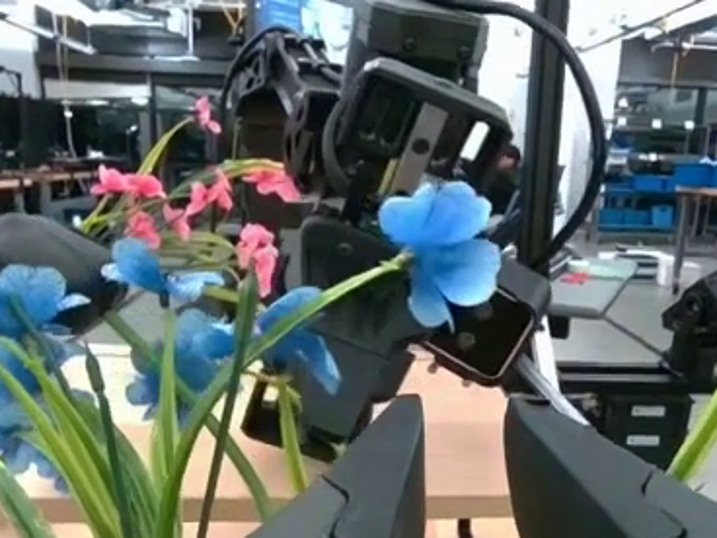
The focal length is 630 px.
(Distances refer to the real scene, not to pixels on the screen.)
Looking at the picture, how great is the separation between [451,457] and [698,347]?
645 millimetres

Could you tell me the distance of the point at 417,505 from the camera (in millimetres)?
81

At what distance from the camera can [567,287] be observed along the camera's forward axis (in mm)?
1125

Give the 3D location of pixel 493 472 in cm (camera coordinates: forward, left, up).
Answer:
(30.1, -6.7, -10.0)

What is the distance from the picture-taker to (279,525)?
0.064 m

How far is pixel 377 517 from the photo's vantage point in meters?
0.064

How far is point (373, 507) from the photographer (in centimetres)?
6.6

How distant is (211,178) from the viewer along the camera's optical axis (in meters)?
0.506

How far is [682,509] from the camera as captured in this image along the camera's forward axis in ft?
0.204

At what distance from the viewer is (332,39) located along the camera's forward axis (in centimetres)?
130.7

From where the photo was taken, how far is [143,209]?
51.3 centimetres

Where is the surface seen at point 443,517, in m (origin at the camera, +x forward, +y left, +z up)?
(0.281, -0.039, -0.114)

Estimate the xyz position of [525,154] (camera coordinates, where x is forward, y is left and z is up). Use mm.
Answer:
(781, -208, 141)
